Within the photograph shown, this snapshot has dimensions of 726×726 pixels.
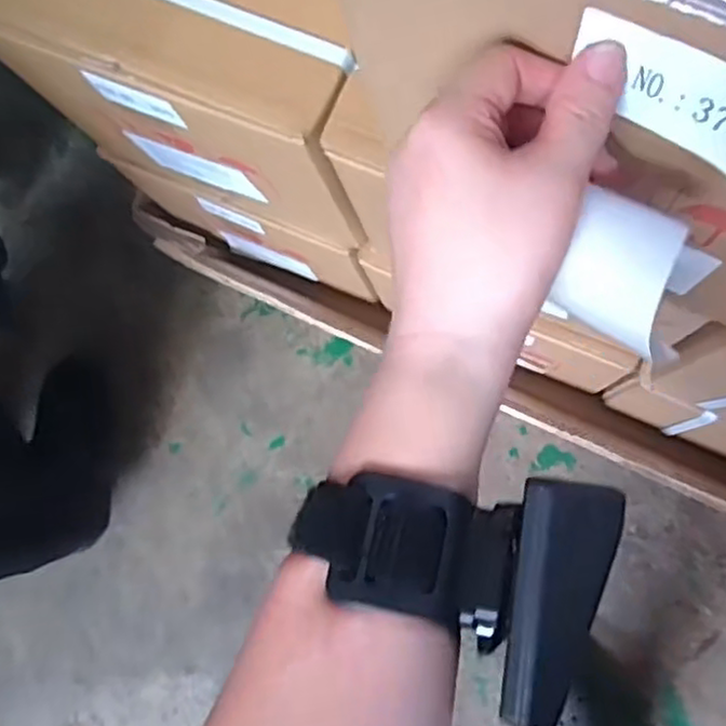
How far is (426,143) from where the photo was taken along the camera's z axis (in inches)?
9.22

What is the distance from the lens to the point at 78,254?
110.7cm

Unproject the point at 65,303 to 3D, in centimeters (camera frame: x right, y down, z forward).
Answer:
(-41.7, -8.7, 110.4)

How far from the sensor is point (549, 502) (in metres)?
0.218

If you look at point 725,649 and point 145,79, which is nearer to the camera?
point 145,79

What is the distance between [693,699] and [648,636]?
0.097 metres

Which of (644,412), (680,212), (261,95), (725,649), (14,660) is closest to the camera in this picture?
(680,212)

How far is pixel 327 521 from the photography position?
0.694ft

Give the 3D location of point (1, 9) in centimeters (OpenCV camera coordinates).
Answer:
(-24.8, -24.6, 53.6)

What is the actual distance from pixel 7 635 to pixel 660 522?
894 mm

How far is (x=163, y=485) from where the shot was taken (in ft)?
3.584

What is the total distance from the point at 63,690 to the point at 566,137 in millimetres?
1084

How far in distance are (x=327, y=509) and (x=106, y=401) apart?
95.8 cm

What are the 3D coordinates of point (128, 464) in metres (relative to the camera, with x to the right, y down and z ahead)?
(-0.327, 0.141, 1.104)

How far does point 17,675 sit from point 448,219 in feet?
3.523

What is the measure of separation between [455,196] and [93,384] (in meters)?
0.970

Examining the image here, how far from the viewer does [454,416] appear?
0.215 metres

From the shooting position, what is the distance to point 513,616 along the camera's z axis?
8.41 inches

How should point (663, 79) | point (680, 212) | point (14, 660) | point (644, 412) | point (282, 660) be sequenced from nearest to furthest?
point (282, 660) → point (663, 79) → point (680, 212) → point (644, 412) → point (14, 660)

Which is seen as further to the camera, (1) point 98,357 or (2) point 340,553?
(1) point 98,357

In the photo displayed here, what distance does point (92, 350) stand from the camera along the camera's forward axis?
1107 mm

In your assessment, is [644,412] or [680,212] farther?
[644,412]

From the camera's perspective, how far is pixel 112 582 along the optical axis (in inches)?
42.39
